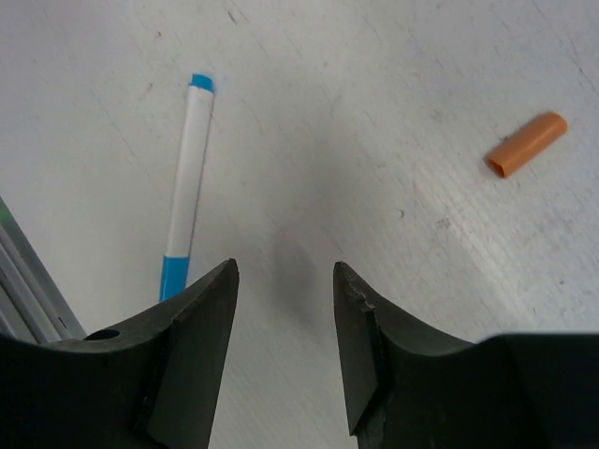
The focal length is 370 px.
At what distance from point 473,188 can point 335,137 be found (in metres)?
0.068

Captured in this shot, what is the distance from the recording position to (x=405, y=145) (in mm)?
170

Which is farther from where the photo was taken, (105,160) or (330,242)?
(105,160)

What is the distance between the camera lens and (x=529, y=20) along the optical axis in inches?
6.11

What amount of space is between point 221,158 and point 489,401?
0.172 metres

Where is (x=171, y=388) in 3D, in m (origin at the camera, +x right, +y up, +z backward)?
(-0.027, -0.033, -0.076)

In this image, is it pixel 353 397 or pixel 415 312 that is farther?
pixel 415 312

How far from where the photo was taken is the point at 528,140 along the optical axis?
0.499 ft

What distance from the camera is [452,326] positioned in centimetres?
17.4

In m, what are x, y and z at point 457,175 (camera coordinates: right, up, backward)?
(0.072, 0.025, -0.167)

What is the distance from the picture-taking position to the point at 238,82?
183 millimetres

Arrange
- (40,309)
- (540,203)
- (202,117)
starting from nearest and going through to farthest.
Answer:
(540,203) < (202,117) < (40,309)

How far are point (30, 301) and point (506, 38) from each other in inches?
11.77

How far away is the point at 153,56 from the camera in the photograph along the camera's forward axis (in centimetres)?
19.1

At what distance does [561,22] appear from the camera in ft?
0.503

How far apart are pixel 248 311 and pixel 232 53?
132 mm

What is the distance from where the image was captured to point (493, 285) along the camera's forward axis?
6.63 inches

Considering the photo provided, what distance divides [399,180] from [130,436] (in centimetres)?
14.5

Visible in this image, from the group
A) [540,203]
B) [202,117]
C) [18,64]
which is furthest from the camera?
[18,64]

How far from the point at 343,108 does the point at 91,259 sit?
0.537 feet

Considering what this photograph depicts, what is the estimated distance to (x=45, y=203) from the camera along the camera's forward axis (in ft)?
0.697

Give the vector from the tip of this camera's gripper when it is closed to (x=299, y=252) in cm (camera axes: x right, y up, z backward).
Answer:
(0.6, 0.5, -3.6)

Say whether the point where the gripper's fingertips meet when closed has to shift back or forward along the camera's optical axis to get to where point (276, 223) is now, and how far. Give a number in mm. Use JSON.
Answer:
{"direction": "forward", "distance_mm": 37}

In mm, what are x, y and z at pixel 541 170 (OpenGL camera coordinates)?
(107, 26, -160)

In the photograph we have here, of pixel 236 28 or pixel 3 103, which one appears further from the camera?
pixel 3 103

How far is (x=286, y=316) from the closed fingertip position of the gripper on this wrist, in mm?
49

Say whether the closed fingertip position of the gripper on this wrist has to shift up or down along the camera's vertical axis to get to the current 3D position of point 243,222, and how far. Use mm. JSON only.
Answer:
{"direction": "up", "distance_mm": 21}
